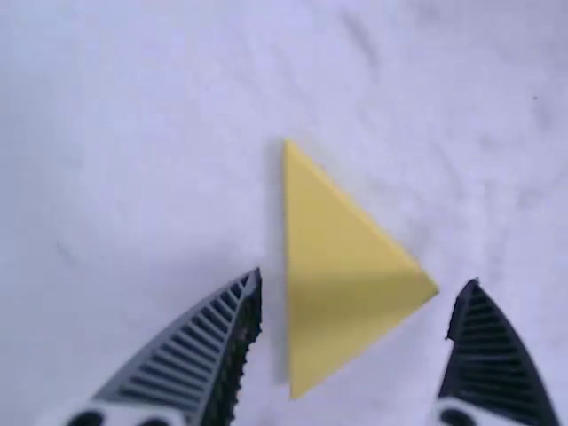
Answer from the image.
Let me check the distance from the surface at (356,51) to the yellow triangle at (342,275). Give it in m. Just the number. 0.065
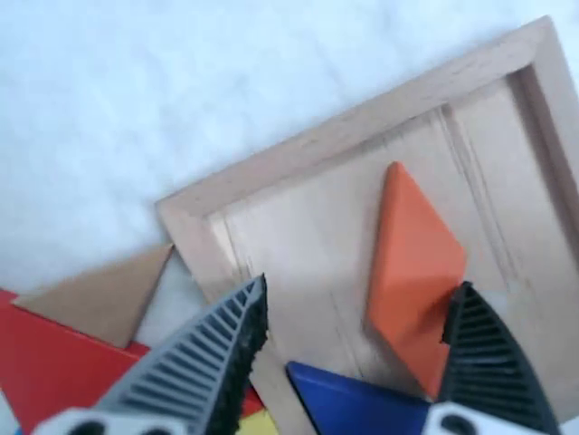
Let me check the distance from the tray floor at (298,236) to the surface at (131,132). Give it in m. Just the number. 0.058
